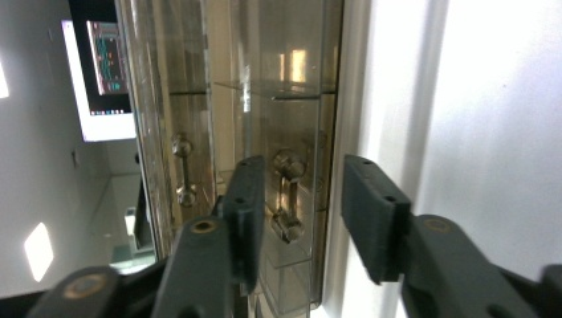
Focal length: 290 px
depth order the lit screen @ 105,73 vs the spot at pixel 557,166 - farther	the lit screen @ 105,73
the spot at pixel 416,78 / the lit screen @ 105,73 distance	70 inches
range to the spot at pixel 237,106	5 inches
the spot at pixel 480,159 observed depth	4 inches
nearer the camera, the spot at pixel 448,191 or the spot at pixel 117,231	the spot at pixel 448,191
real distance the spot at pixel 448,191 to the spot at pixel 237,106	4 inches
